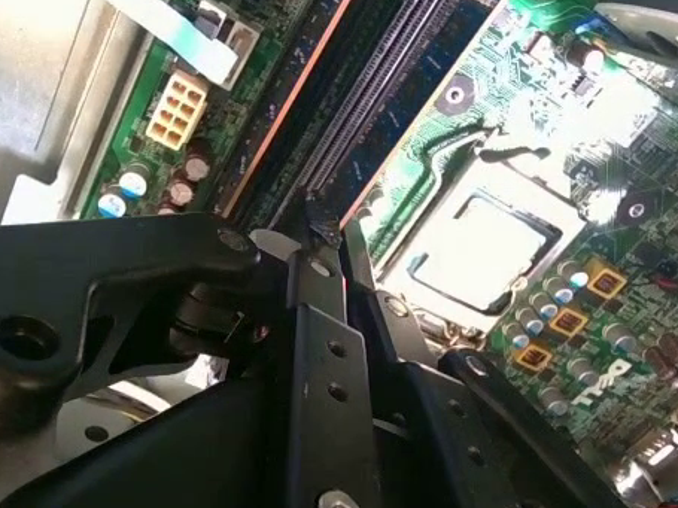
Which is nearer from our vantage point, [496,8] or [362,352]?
[362,352]

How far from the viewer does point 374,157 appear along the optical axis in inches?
6.42

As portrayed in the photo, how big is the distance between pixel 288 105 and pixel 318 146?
26 mm

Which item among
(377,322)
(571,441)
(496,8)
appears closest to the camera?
(377,322)

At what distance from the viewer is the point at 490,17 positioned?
14.7 centimetres

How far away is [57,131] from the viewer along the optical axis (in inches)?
7.12

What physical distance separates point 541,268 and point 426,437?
12.8cm

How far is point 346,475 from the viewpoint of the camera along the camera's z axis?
0.226 feet

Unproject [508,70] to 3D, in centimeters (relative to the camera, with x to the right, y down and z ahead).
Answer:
(4.8, -5.2, 17.1)

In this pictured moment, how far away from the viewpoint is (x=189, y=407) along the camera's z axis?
0.251 feet

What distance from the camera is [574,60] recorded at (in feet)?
0.545

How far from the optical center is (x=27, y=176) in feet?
0.580

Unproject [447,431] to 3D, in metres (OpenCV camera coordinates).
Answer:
(0.016, 0.026, 0.087)

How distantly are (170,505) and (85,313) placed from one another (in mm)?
28

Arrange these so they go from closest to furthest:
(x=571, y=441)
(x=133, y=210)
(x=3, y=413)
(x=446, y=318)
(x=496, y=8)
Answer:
(x=3, y=413), (x=496, y=8), (x=133, y=210), (x=446, y=318), (x=571, y=441)

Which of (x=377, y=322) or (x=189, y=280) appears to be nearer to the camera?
(x=189, y=280)

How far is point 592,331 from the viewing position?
0.223 meters

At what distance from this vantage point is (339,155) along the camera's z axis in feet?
0.551

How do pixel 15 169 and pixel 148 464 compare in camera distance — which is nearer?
pixel 148 464

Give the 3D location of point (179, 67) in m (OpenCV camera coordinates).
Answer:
(-0.041, -0.047, 0.148)

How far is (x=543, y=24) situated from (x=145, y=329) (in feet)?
0.440

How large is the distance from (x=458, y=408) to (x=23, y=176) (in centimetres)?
15.0

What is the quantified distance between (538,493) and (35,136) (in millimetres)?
172
